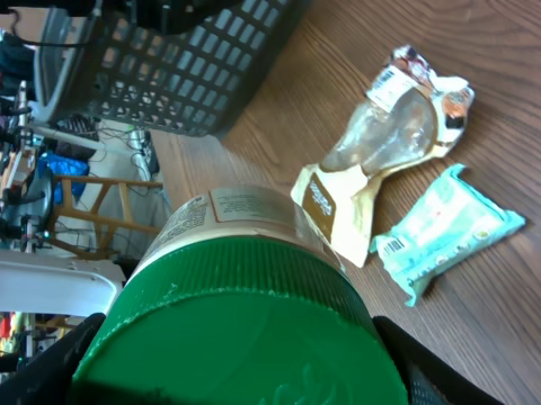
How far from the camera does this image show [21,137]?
220.7 centimetres

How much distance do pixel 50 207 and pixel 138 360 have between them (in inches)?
92.98

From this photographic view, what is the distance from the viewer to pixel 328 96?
492 millimetres

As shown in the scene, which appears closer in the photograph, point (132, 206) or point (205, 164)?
point (205, 164)

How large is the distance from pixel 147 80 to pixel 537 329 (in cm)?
50.0

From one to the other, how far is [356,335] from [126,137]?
10.257 feet

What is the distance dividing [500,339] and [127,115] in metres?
0.505

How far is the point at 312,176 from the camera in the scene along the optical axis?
17.50 inches

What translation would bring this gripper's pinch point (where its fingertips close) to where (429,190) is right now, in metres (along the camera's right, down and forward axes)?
(0.154, -0.046, 0.254)

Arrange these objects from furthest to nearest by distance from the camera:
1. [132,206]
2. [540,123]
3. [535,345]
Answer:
[132,206], [540,123], [535,345]

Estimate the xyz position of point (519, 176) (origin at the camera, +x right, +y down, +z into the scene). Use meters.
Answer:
(0.213, -0.023, 0.324)

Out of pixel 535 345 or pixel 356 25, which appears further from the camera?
pixel 356 25

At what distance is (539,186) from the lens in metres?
0.312

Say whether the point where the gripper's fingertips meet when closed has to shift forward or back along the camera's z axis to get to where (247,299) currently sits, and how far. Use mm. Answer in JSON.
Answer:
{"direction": "back", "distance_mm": 27}

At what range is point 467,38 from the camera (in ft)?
1.234

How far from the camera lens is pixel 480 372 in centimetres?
6.8

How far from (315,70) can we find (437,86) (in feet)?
0.685

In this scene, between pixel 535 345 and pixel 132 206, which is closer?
pixel 535 345

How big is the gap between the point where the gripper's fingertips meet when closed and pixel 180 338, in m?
0.030

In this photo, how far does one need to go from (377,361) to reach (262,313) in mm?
26

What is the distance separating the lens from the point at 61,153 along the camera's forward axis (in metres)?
3.173

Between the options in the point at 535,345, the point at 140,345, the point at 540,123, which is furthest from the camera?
the point at 540,123

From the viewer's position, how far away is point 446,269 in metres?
0.350

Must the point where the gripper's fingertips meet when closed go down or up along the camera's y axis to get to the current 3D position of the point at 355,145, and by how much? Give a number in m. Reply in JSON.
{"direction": "up", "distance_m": 0.096}

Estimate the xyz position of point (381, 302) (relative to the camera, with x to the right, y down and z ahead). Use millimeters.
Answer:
(115, 104, 388)

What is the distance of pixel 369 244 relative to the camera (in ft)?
1.272

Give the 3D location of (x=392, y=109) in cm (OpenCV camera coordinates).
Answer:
(12.2, -9.4, 37.4)
